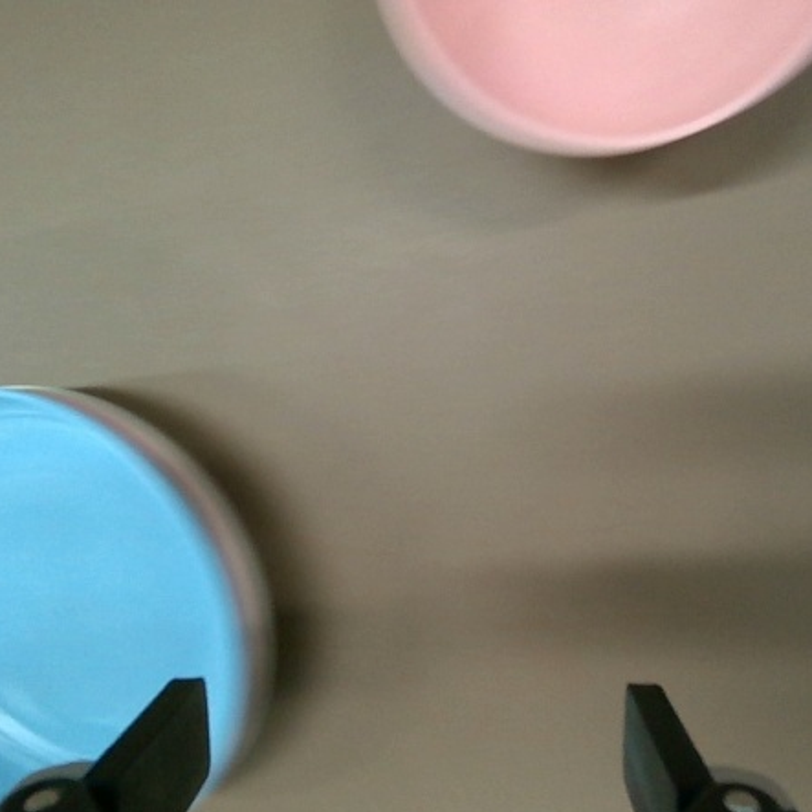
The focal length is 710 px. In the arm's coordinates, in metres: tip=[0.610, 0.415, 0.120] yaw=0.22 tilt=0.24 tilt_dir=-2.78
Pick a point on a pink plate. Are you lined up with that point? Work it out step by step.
Pink plate: pixel (581, 77)
Where the gripper would land: (511, 550)
Error right in the picture ≈ 0.027 m
Error up in the picture ≈ 0.167 m
Picture right, in the arm's axes = (cos(yaw), sin(yaw)) = (cos(0.22), sin(0.22)) = (0.976, 0.218)
Picture up, in the arm's axes = (-sin(yaw), cos(yaw)) = (-0.218, 0.976)
Move = error right × picture right + error up × picture up = 0.027 × (0.976, 0.218) + 0.167 × (-0.218, 0.976) = (-0.010, 0.169) m
New position = tip + move = (0.610, 0.415) + (-0.010, 0.169) = (0.600, 0.584) m
Length of the move = √((-0.010)² + 0.169²) = 0.169 m
Lined up (within 0.02 m)? 0.169 ≥ 0.02, so no
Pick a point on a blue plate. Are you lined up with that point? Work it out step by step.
Blue plate: pixel (68, 569)
Where the gripper would land: (511, 550)
Error right in the picture ≈ -0.196 m
Error up in the picture ≈ -0.015 m
Picture right, in the arm's axes = (cos(yaw), sin(yaw)) = (cos(0.22), sin(0.22)) = (0.976, 0.218)
Picture up, in the arm's axes = (-sin(yaw), cos(yaw)) = (-0.218, 0.976)
Move = error right × picture right + error up × picture up = -0.196 × (0.976, 0.218) + (-0.015) × (-0.218, 0.976) = (-0.188, -0.057) m
New position = tip + move = (0.610, 0.415) + (-0.188, -0.057) = (0.422, 0.358) m
Length of the move = √((-0.188)² + (-0.057)²) = 0.196 m
Lined up (within 0.02 m)? 0.196 ≥ 0.02, so no
